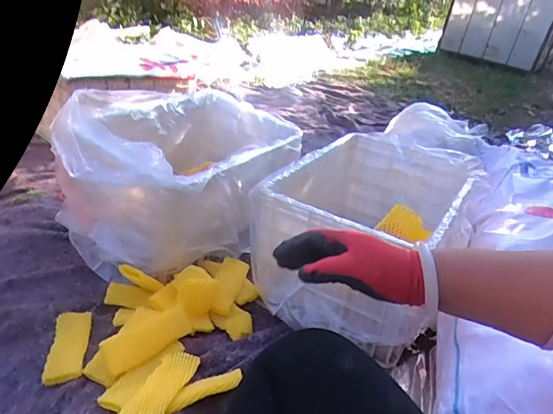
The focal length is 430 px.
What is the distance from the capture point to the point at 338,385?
21.76 inches

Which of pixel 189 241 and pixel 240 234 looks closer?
pixel 189 241

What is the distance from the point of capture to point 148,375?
71.0 cm

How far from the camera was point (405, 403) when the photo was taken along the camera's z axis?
55.3 centimetres

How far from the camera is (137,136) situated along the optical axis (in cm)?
108.3

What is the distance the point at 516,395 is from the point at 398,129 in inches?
67.49

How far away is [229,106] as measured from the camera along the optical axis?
53.03 inches

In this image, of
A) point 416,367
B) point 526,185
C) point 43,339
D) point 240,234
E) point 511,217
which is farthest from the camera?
point 526,185

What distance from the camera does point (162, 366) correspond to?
708 mm

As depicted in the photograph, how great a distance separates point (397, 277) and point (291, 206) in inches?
14.74

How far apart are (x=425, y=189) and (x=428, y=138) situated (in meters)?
0.946

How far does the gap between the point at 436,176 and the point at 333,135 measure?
1.336 m

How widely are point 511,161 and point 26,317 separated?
5.014 ft

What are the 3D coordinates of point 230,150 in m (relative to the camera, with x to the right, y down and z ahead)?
(-0.139, -0.172, 1.318)

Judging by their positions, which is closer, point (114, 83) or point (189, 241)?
point (189, 241)

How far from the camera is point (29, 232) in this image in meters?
1.057

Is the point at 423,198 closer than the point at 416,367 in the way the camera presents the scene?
No

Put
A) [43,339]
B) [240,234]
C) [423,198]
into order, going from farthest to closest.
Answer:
1. [423,198]
2. [240,234]
3. [43,339]

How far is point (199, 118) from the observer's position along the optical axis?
4.105 feet

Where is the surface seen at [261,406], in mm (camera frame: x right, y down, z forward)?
(-18, 248, 536)

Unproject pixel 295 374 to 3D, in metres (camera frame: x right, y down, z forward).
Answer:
(0.024, 0.217, 0.556)

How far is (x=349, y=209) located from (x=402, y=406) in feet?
2.736

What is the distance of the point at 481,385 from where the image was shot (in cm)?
60.6
